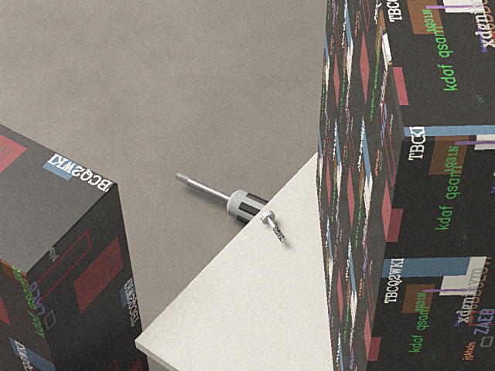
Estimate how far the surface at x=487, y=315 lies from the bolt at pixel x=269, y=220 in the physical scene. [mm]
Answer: roughly 198 millimetres
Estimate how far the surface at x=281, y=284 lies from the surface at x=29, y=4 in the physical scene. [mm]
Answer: roughly 438 millimetres
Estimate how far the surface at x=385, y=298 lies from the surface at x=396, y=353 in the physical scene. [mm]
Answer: roughly 31 millimetres
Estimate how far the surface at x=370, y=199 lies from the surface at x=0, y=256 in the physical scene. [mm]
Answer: roughly 189 millimetres
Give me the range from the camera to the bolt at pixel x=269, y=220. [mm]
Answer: roughly 470 millimetres
